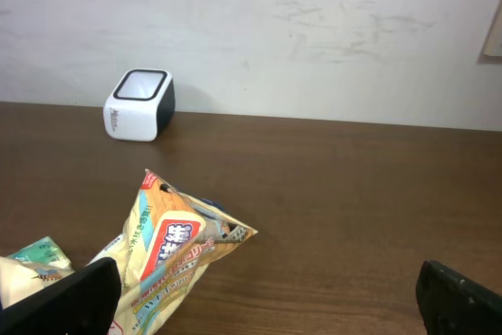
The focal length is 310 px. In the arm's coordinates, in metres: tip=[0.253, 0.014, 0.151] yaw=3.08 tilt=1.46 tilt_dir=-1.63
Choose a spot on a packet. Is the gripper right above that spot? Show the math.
Packet: at (43, 252)
Where the gripper would land: below the image
Gap right in the image ≈ -0.196 m
Gap up in the image ≈ 0.125 m
Image right, in the arm's axes = (cos(yaw), sin(yaw)) = (cos(3.08), sin(3.08)) = (-0.998, 0.062)
Image up, in the arm's axes = (-sin(yaw), cos(yaw)) = (-0.062, -0.998)
Move = gap right * image right + gap up * image up = -0.196 * (-0.998, 0.062) + 0.125 * (-0.062, -0.998) = (0.188, -0.137) m
Target = tip + move = (0.253, 0.014) + (0.188, -0.137) = (0.441, -0.123) m
Distance to move = sqrt(0.188^2 + (-0.137)^2) = 0.233 m
Lined up (within 0.02 m)? 0.233 >= 0.02, so no
